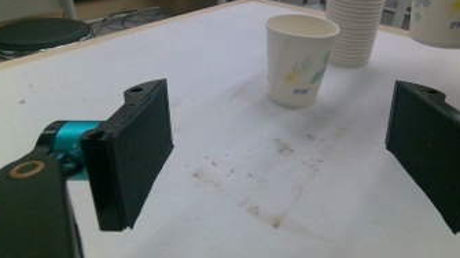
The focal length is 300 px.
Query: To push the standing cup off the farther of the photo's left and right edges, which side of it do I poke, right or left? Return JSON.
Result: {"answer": "right"}
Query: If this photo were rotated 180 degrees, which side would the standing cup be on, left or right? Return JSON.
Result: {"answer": "left"}
